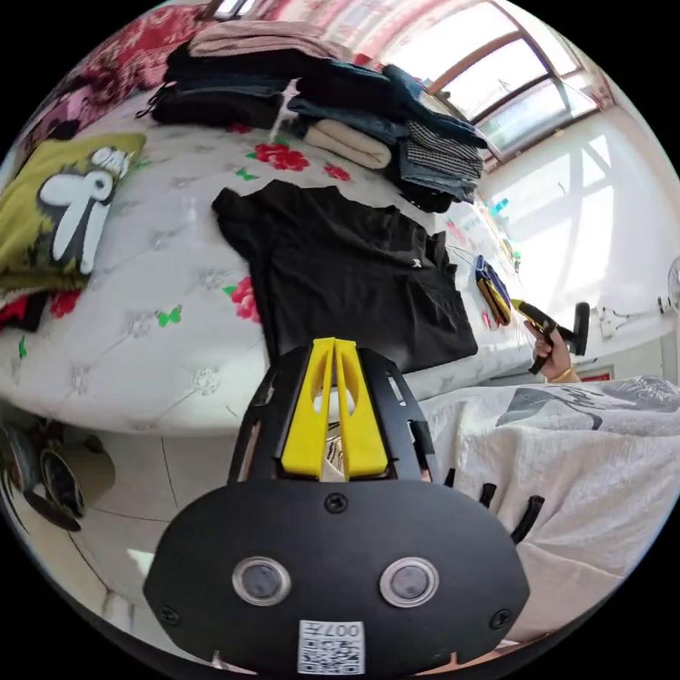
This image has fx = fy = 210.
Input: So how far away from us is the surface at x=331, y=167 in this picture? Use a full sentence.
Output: The surface at x=331, y=167 appears at a camera distance of 46.3 centimeters.
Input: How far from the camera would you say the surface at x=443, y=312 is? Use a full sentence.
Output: From the viewpoint of this photo, the surface at x=443, y=312 is 46.4 centimeters away.
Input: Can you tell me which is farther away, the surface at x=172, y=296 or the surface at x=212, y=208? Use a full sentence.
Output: Comparing the surface at x=212, y=208 and the surface at x=172, y=296, the more distant object is the surface at x=212, y=208.
